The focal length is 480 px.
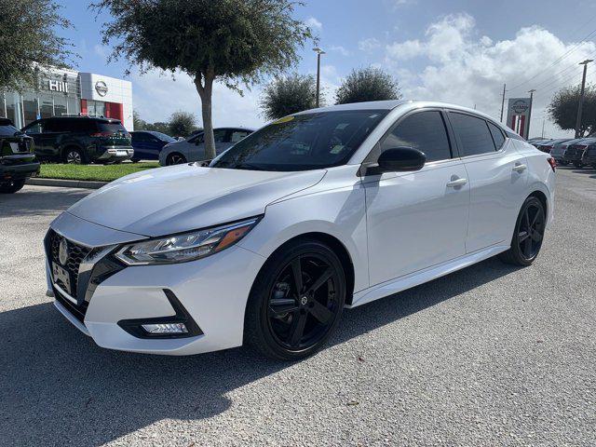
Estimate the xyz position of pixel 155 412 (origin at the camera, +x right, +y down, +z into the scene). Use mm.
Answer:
(-728, 961, 2469)

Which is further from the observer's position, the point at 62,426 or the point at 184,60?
the point at 184,60

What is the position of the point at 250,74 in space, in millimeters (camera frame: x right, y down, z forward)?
(-1247, -3938, 12844)

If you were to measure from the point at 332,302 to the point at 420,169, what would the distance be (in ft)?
3.70

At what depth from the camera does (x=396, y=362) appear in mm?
2986

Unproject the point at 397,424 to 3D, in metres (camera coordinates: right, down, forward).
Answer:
(0.48, 0.98, 2.37)

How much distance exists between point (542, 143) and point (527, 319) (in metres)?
31.0

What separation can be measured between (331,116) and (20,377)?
283 cm

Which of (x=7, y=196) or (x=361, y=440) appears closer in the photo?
(x=361, y=440)

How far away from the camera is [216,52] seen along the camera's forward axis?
428 inches

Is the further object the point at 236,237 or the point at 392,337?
the point at 392,337

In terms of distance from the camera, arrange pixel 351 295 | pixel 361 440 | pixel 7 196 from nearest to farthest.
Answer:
pixel 361 440 → pixel 351 295 → pixel 7 196

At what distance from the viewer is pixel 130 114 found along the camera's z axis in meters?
48.9

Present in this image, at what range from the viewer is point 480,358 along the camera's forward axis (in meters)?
3.04

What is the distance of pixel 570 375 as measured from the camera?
2840 mm

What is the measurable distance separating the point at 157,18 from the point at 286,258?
31.8 feet

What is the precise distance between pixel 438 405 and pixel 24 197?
30.9ft

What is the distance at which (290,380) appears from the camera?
9.11 feet

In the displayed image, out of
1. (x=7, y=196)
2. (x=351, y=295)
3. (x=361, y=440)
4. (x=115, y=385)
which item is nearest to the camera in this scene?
(x=361, y=440)

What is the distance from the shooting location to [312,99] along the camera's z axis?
33.1 meters

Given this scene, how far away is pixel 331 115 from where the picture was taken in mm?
4023

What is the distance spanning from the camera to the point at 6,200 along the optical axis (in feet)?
30.0

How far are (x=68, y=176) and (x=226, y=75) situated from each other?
4.69 metres
